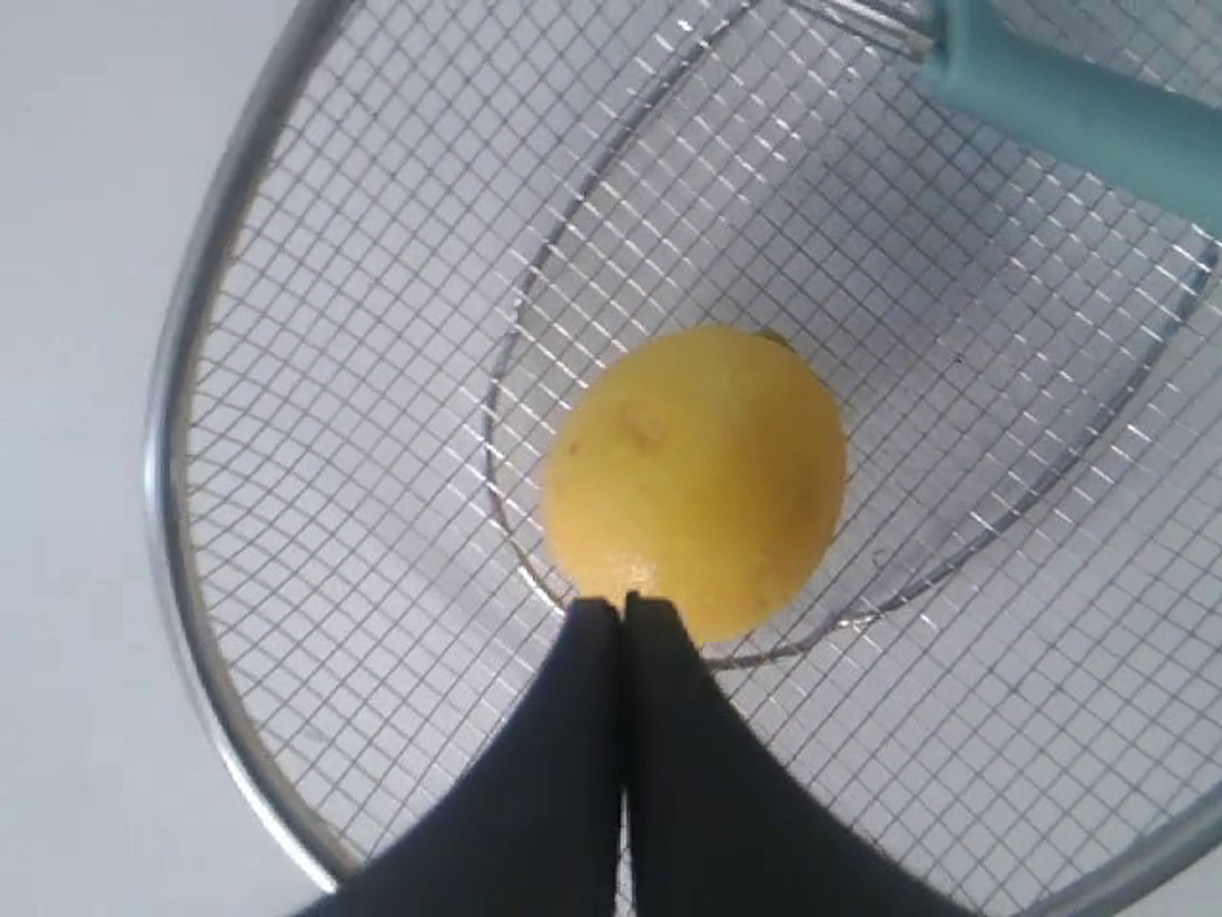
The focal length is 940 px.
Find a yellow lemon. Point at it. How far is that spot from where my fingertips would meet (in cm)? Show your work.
Where the fingertips would meet: at (620, 666), depth ≈ 12.0 cm
Yellow lemon: at (697, 480), depth ≈ 16.1 cm
Forward = object depth − fingertip depth = 16.1 − 12.0 = 4.1 cm
Right of the fingertips ≈ 1.4 cm
Down from the fingertips ≈ -2.1 cm
Straight-line distance = √(forward² + right² + down²) = √(4.1² + 1.4² + (-2.1)²) = 4.8 cm
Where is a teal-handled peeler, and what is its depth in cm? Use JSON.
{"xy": [1089, 106], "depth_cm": 18.4}
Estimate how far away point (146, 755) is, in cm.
23.1
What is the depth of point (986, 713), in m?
0.229
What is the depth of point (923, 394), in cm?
21.9
